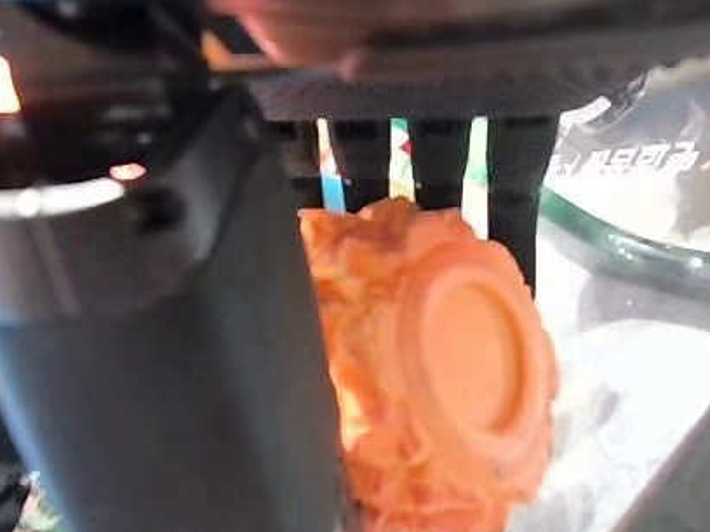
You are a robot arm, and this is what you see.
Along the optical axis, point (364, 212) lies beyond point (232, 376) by 6 cm.
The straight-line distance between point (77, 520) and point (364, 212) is 8 cm.
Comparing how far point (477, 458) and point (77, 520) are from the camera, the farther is point (477, 458).
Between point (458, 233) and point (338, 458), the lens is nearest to point (338, 458).
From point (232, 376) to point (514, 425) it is 7 cm.
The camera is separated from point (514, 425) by 10 cm.
